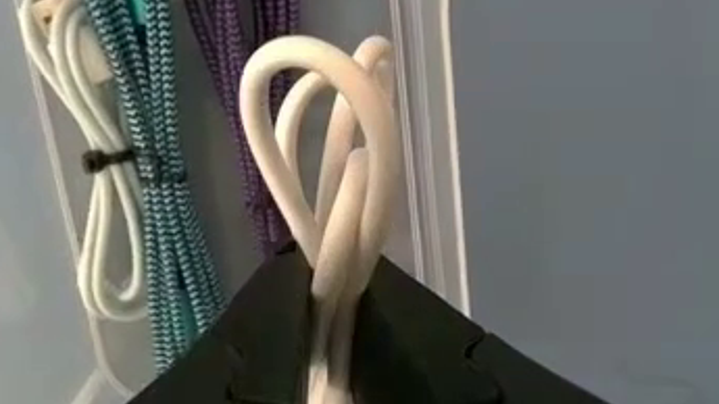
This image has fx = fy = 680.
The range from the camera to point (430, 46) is 8.2 inches.
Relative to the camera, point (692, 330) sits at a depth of 9.5 inches.
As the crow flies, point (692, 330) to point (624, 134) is 2.9 inches.
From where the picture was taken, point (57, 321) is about 9.4 inches away.
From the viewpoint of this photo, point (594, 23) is 8.2 inches away.
